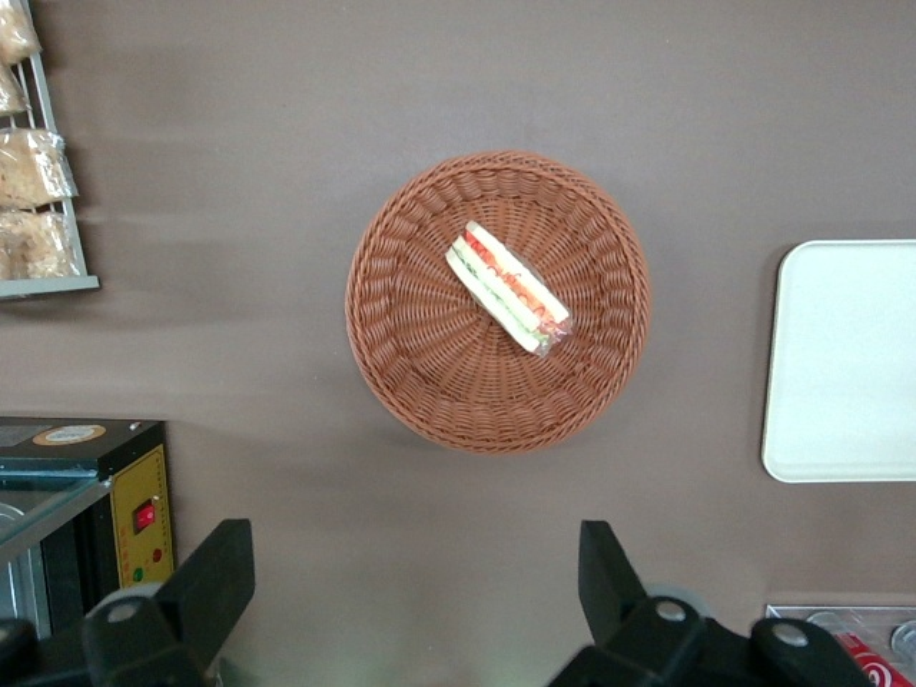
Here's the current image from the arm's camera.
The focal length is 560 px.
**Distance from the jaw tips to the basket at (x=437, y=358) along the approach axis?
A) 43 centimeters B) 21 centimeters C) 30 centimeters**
A)

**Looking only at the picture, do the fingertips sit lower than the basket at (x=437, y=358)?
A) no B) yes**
B)

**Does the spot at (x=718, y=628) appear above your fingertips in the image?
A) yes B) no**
B)

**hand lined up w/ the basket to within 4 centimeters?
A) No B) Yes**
B)

